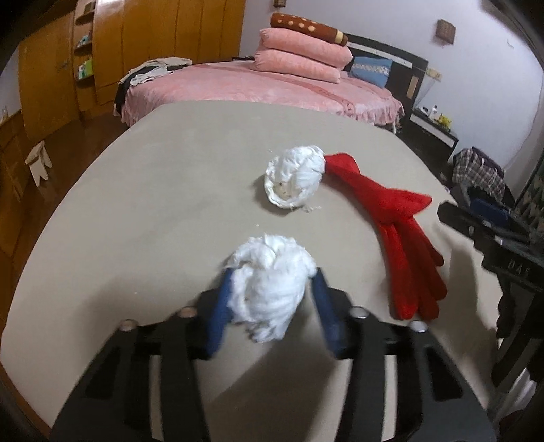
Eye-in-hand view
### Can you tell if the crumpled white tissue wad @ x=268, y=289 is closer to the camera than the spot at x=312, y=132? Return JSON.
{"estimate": true}

